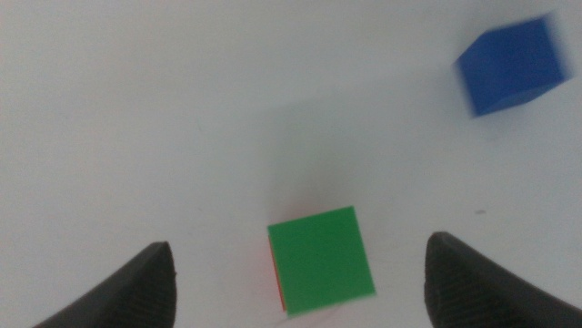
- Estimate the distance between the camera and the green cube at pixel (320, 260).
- 20.6 cm
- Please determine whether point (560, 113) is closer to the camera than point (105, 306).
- no
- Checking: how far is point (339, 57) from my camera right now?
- 34.2 cm
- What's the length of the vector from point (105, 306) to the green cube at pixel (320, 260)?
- 13.4 cm
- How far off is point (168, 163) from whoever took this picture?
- 31.6 cm
